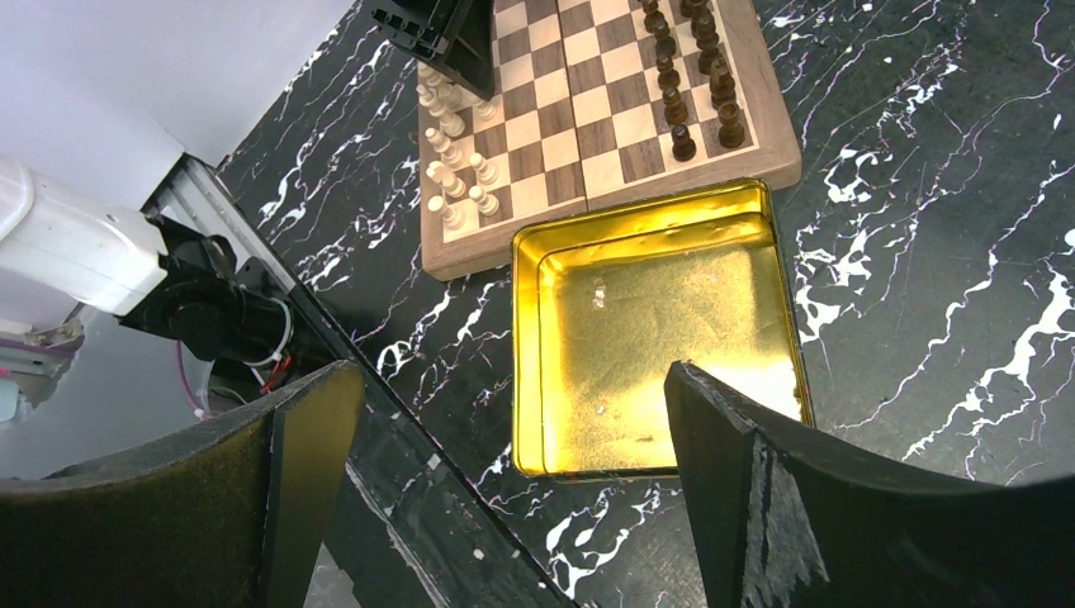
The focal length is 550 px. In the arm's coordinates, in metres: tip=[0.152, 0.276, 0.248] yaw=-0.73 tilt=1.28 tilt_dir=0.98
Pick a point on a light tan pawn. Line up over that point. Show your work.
Light tan pawn: at (449, 214)
Going straight down, the gripper lands at: (677, 457)
Gap right in the image ~ -0.147 m
Gap up in the image ~ 0.189 m
Image right, in the arm's axes = (cos(yaw), sin(yaw)) = (cos(-0.73), sin(-0.73)) = (0.745, -0.667)
Image up, in the arm's axes = (-sin(yaw), cos(yaw)) = (0.667, 0.745)
Move = gap right * image right + gap up * image up = -0.147 * (0.745, -0.667) + 0.189 * (0.667, 0.745) = (0.017, 0.239) m
Target = tip + move = (0.152, 0.276) + (0.017, 0.239) = (0.169, 0.515) m
Distance to move = sqrt(0.017**2 + 0.239**2) = 0.240 m
Lined up to begin with (within 0.02 m)? 0.240 >= 0.02, so no
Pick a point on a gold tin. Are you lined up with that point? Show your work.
Gold tin: at (650, 284)
Going straight down, the gripper lands at: (677, 457)
Gap right in the image ~ -0.005 m
Gap up in the image ~ 0.119 m
Image right, in the arm's axes = (cos(yaw), sin(yaw)) = (cos(-0.73), sin(-0.73)) = (0.745, -0.667)
Image up, in the arm's axes = (-sin(yaw), cos(yaw)) = (0.667, 0.745)
Move = gap right * image right + gap up * image up = -0.005 * (0.745, -0.667) + 0.119 * (0.667, 0.745) = (0.076, 0.092) m
Target = tip + move = (0.152, 0.276) + (0.076, 0.092) = (0.228, 0.368) m
Distance to move = sqrt(0.076**2 + 0.092**2) = 0.119 m
Lined up (within 0.02 m)? 0.119 >= 0.02, so no
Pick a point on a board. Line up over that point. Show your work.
Board: at (572, 139)
Going straight down, the gripper lands at: (677, 457)
Gap right in the image ~ -0.048 m
Gap up in the image ~ 0.237 m
Image right, in the arm's axes = (cos(yaw), sin(yaw)) = (cos(-0.73), sin(-0.73)) = (0.745, -0.667)
Image up, in the arm's axes = (-sin(yaw), cos(yaw)) = (0.667, 0.745)
Move = gap right * image right + gap up * image up = -0.048 * (0.745, -0.667) + 0.237 * (0.667, 0.745) = (0.122, 0.209) m
Target = tip + move = (0.152, 0.276) + (0.122, 0.209) = (0.274, 0.485) m
Distance to move = sqrt(0.122**2 + 0.209**2) = 0.242 m
Lined up to begin with (within 0.02 m)? 0.242 >= 0.02, so no
